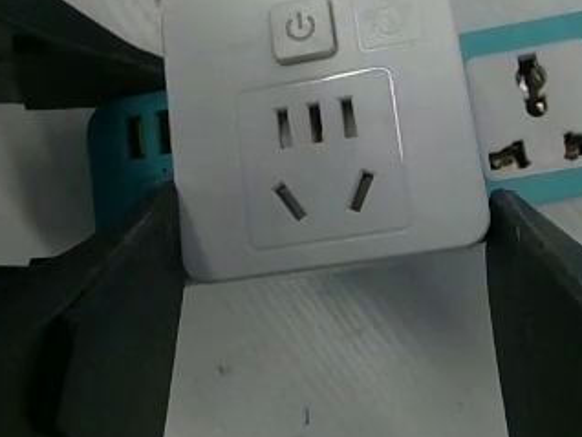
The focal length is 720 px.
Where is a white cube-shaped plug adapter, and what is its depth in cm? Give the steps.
Location: (323, 132)
Endpoints: (172, 143), (467, 95)
Span in the image = √((467 − 172)² + (143 − 95)²) = 299 px
True span ≈ 5.7 cm
Depth = focal length × true span ÷ span in the image = 720 × 5.7 ÷ 299 = 13.7 cm
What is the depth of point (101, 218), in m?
0.204
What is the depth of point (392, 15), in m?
0.140
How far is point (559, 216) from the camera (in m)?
0.219
